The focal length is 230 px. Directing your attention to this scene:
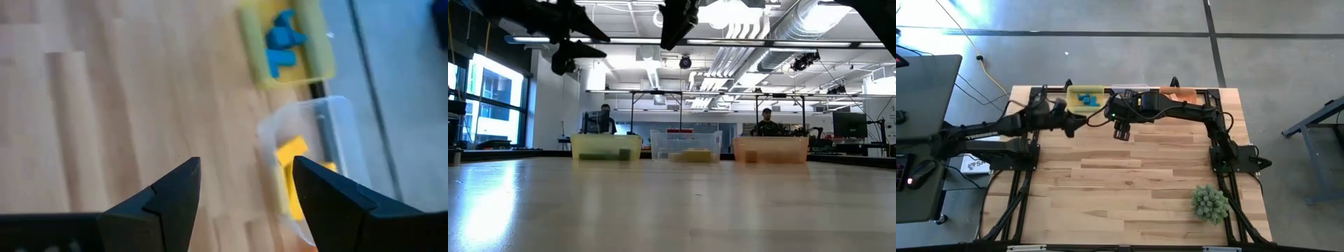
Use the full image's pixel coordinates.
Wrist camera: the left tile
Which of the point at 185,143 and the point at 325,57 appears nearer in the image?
the point at 185,143

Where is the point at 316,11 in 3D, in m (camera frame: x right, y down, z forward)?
(0.163, -0.213, 0.417)

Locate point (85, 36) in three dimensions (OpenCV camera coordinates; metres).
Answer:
(-0.201, -0.126, 0.317)

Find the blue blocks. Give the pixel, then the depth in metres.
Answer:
(281, 41), 0.393 metres

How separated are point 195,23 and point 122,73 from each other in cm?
14.6

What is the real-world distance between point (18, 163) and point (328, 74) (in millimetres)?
457

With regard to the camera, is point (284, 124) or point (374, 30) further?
point (374, 30)

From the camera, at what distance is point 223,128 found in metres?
0.370

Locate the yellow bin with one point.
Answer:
(319, 42)

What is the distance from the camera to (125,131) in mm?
318

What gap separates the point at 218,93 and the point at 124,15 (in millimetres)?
185

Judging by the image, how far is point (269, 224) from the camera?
37.4 cm

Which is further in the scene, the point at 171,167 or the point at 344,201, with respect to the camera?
the point at 171,167

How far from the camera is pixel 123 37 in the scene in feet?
1.097

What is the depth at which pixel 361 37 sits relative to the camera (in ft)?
5.811

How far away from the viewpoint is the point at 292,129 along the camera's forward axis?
41.2 centimetres

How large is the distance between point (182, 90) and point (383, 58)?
205.3 centimetres

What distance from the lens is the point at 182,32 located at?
367 millimetres

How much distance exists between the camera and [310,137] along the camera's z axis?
1.388 feet
